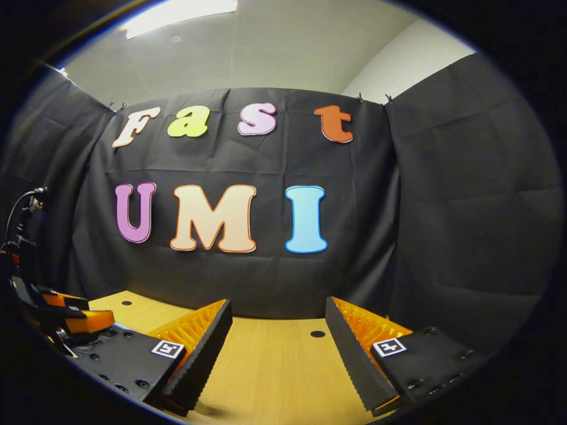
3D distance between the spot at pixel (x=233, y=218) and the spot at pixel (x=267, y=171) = 11 inches
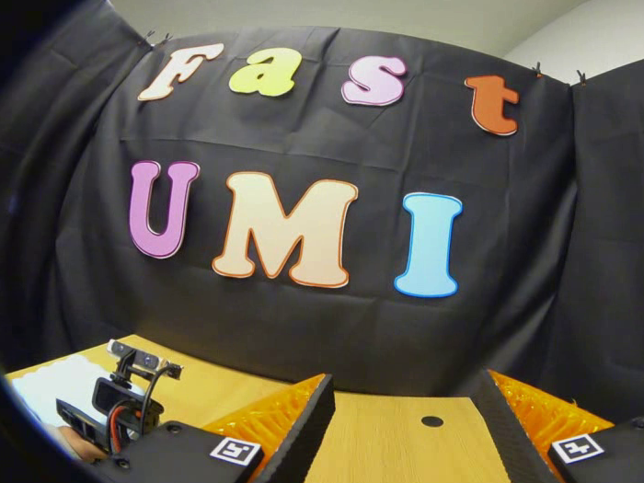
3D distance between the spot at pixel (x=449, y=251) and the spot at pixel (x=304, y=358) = 20 inches
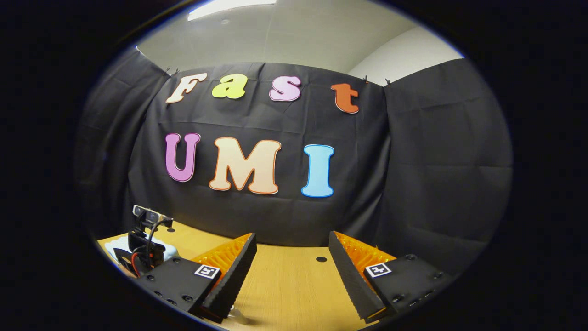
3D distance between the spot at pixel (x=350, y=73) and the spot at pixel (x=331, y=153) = 89 inches
